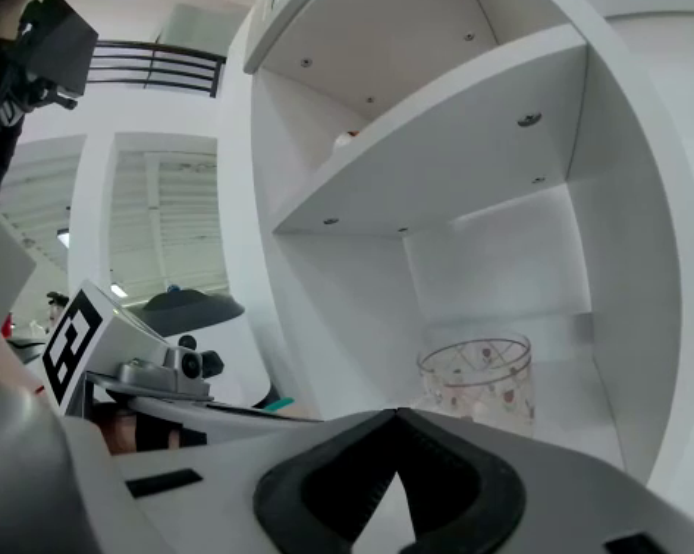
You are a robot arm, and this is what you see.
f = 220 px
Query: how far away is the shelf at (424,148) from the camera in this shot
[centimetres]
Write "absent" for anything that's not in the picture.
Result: 12.5 centimeters.
